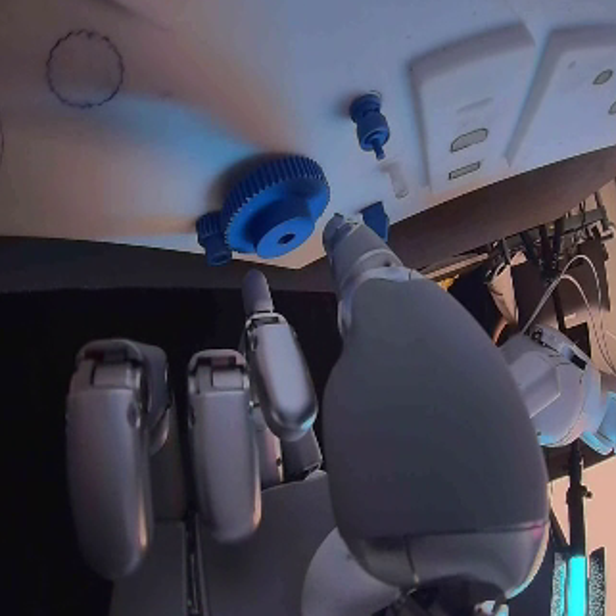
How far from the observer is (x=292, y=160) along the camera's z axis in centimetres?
11.7

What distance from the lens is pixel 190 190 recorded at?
11.8 cm

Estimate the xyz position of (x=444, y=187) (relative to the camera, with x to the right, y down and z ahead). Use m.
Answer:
(0.103, -0.076, 0.173)

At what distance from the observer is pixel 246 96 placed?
8.0 cm

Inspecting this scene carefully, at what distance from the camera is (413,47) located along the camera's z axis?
71 mm

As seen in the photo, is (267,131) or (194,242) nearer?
(267,131)

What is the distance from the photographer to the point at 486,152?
133 millimetres

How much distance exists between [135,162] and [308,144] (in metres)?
0.076

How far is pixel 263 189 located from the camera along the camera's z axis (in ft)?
0.374

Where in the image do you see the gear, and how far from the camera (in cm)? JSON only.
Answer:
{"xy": [273, 208], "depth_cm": 12.5}

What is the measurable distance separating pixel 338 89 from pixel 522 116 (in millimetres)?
112

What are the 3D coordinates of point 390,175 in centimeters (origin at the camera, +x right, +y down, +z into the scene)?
(5.2, -6.8, 15.2)

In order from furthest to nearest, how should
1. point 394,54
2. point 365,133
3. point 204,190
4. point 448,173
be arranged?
1. point 448,173
2. point 204,190
3. point 365,133
4. point 394,54

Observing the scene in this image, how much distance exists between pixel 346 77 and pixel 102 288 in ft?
0.724

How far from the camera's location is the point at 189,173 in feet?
0.348

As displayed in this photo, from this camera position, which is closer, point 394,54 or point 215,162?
point 394,54

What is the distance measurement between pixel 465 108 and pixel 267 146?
0.303ft

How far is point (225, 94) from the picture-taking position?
0.251ft
